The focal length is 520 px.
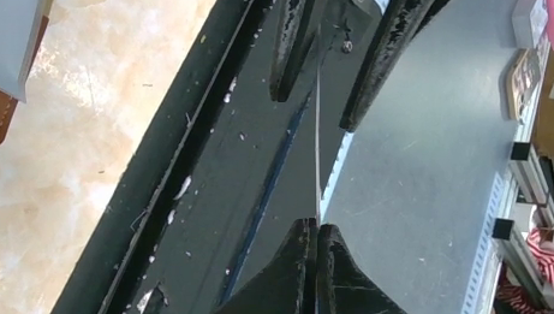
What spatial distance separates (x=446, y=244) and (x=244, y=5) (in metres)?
0.384

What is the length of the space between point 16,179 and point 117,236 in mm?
59

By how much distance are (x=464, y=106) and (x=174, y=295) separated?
1.419 feet

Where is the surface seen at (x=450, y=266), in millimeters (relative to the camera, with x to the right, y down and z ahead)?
(202, 127, 588)

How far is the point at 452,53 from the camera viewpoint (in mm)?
552

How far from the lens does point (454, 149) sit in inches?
22.63

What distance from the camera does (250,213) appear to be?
1.071 ft

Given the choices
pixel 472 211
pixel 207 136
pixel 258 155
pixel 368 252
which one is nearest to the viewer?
pixel 207 136

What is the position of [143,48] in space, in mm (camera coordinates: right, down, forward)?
(-66, -54, 265)

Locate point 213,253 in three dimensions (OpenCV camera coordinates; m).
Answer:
(-0.037, 0.056, 0.306)

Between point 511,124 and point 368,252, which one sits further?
point 511,124

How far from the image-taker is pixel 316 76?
36.6 centimetres

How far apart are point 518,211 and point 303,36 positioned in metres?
0.762

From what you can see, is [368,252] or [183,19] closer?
[183,19]

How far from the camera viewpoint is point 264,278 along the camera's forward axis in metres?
0.098

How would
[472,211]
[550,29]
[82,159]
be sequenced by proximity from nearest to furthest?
[82,159] < [472,211] < [550,29]

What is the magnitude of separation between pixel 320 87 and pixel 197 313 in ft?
0.569

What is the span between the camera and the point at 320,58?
0.368m

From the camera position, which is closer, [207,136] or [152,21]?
[152,21]

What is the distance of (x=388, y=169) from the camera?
1.509 ft

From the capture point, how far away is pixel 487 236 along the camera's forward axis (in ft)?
2.247

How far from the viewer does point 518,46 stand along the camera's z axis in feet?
2.391

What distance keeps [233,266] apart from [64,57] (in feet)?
0.504
